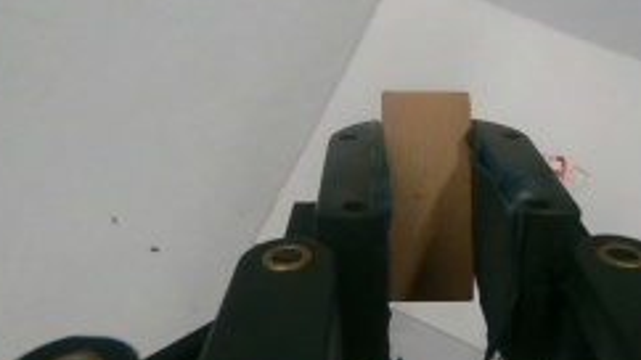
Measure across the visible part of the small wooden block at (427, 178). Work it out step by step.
Actual size ≈ 3.6 cm
Edges: (425, 92), (431, 299)
Size in pixels = sqrt((431 - 425)^2 + (299 - 92)^2) = 207 px
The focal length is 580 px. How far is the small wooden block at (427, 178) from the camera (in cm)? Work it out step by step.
Depth = focal length * actual size / size in pixels = 580 * 3.6 / 207 = 10.1 cm
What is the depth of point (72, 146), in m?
0.200
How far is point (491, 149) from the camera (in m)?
0.092
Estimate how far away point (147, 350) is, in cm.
17.7
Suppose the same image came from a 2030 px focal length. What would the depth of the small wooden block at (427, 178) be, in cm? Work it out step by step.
Depth = focal length * actual size / size in pixels = 2030 * 3.6 / 207 = 35.3 cm
